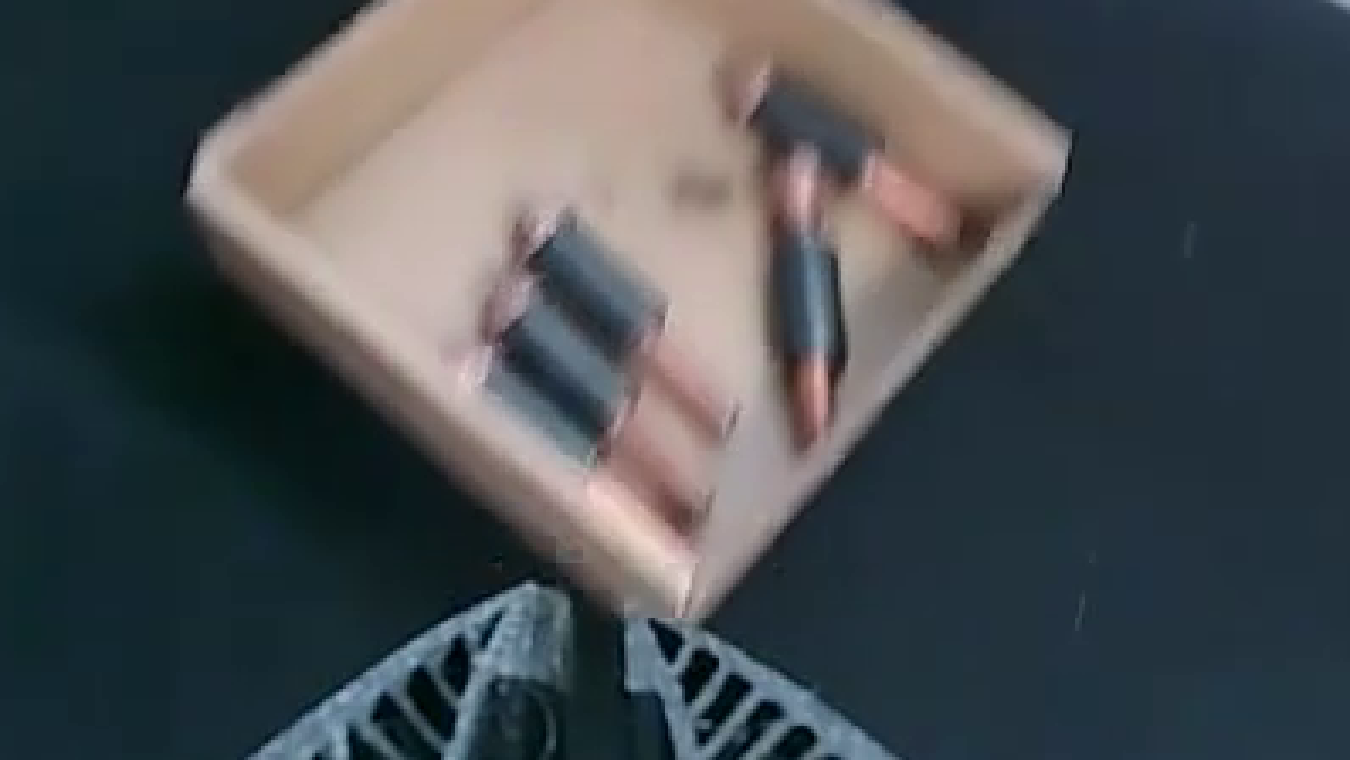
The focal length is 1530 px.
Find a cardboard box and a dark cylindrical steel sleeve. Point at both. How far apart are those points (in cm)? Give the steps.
Cardboard box: pixel (541, 62), depth ≈ 42.6 cm
Dark cylindrical steel sleeve: pixel (571, 262), depth ≈ 38.3 cm
Offset across the image ≈ 6.1 cm
Depth offset = 42.6 − 38.3 = 4.3 cm
Distance = √(offset across the image² + depth offset²) = √(6.1² + 4.3²) = 7.5 cm
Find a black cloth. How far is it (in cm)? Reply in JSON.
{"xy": [1243, 571], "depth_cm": 38.3}
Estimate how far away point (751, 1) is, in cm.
42.3
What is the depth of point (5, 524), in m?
0.351
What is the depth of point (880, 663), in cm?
36.1
